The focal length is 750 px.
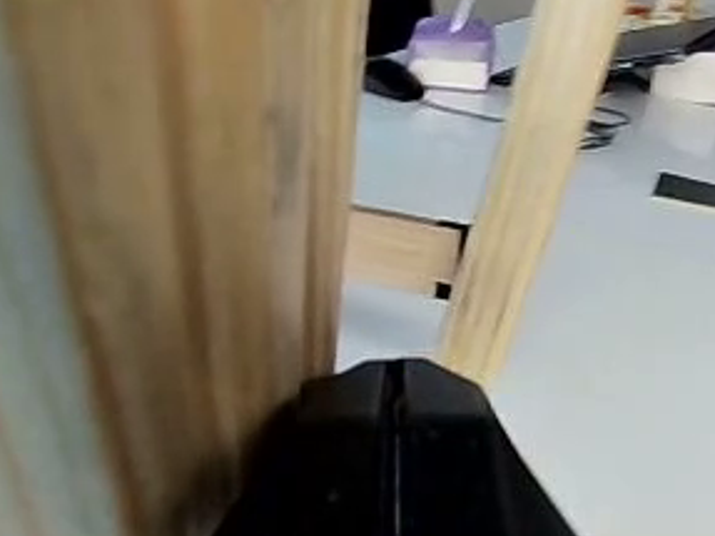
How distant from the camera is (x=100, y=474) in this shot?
0.237 feet

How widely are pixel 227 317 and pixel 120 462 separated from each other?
0.66 inches

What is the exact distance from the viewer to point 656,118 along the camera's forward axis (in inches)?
33.03

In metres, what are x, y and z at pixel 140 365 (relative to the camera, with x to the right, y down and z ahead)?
(-0.020, 0.009, 0.071)

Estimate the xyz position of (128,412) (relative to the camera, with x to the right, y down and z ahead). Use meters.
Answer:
(-0.021, 0.014, 0.071)

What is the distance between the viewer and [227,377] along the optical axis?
76mm

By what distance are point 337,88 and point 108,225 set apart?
0.031 metres

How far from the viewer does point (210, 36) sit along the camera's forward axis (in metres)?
0.070

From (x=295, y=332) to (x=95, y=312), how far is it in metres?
0.023

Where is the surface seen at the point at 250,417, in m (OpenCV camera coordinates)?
(-0.011, 0.016, 0.080)

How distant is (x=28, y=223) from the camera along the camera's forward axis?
66 millimetres

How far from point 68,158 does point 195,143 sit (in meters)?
0.011

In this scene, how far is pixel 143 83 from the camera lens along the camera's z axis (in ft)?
0.219

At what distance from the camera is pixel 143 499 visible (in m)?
0.073

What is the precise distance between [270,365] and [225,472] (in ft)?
0.040

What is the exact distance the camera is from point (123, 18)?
0.210 feet

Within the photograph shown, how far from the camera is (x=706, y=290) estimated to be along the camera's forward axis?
0.500 metres
